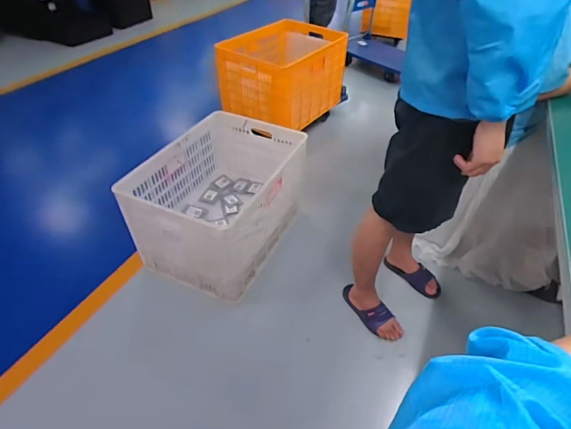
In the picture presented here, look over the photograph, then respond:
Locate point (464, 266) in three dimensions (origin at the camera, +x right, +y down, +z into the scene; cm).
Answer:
(78.2, 22.8, 154.7)

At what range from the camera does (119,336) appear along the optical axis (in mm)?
1388

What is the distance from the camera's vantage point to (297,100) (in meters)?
2.068

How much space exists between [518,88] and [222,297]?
47.11 inches

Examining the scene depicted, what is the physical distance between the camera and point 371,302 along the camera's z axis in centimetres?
132.8

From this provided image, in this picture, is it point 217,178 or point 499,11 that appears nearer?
point 499,11

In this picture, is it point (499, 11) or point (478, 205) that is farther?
point (478, 205)

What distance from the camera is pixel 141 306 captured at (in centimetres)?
147.4

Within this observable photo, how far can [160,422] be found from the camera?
1436 millimetres

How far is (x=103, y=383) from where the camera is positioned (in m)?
1.360

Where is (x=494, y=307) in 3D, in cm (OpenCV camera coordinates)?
(83.3, 36.9, 140.1)

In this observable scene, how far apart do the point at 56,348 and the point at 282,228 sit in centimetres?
95.6

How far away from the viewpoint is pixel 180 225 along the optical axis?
1.285 meters

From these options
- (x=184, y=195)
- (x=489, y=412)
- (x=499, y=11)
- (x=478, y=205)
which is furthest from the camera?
(x=184, y=195)

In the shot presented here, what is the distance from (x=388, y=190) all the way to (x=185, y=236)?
0.749 metres

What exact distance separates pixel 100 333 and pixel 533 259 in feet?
5.521

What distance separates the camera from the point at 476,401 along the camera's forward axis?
0.925ft

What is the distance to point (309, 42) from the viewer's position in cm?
243.8

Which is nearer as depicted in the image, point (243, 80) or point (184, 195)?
point (184, 195)

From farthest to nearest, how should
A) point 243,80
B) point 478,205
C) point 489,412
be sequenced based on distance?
point 243,80 > point 478,205 > point 489,412

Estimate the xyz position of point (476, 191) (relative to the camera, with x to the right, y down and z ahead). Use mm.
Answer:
(746, -91, 1391)

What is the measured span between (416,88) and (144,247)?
1.176 m

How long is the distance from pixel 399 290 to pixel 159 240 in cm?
96.2
